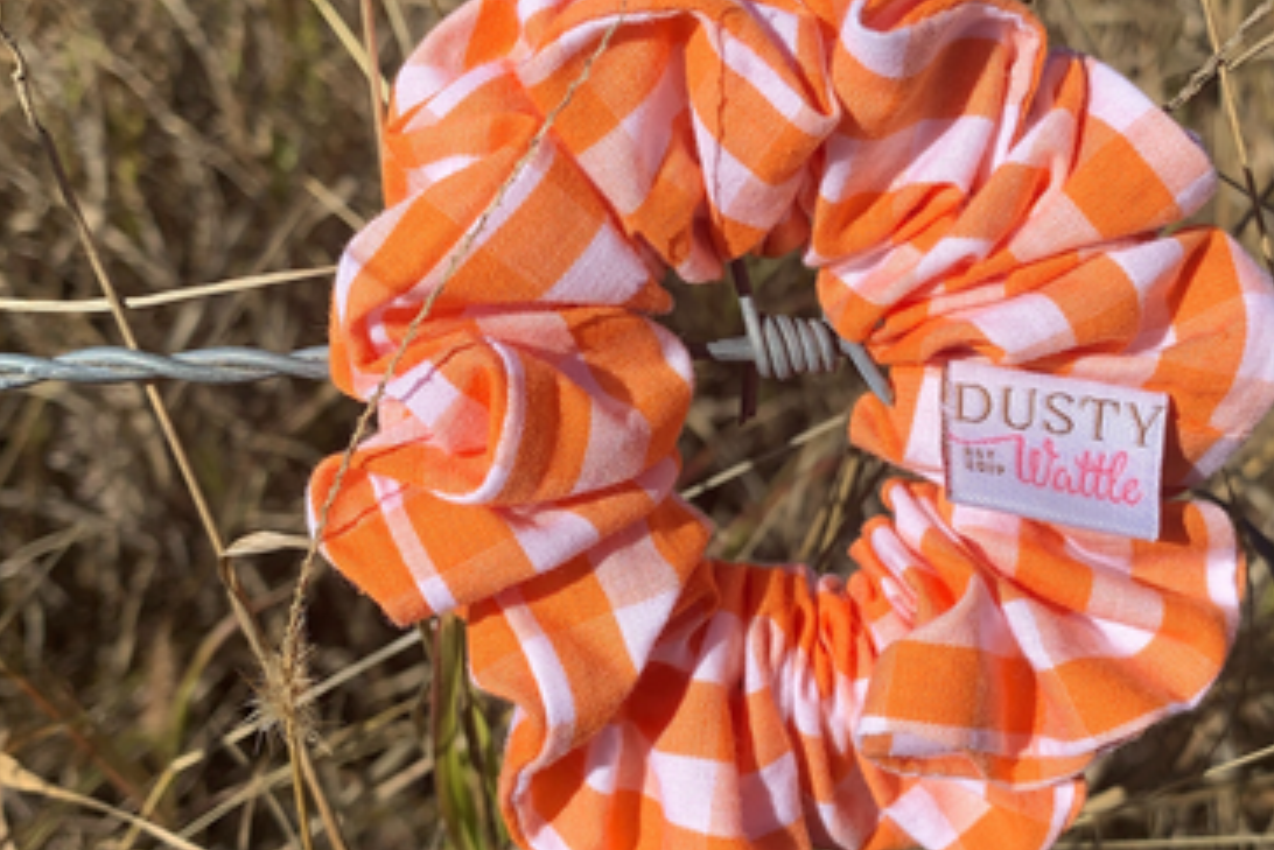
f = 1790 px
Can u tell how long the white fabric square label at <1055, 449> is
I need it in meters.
Somewhere around 0.027 meters.
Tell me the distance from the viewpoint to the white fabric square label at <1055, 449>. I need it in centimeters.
That's 21.0 centimeters.
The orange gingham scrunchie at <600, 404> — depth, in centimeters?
Its depth is about 20.4 centimeters.
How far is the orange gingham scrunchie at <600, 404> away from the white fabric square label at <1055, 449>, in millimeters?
Looks like 54 millimeters.
